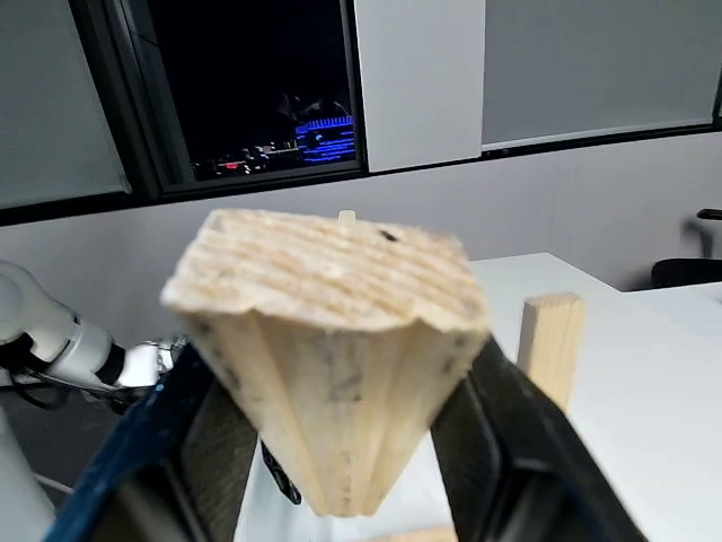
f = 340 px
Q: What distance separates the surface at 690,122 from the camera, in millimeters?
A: Around 1325 millimeters.
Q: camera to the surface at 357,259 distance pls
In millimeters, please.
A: It's 61 millimeters away.
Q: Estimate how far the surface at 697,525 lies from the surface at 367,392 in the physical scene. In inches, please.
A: Looks like 16.8 inches.
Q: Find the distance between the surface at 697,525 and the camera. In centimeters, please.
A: 29.4 centimeters or so.
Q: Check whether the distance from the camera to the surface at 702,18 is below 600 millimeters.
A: no
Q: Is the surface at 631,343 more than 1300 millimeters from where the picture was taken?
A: no
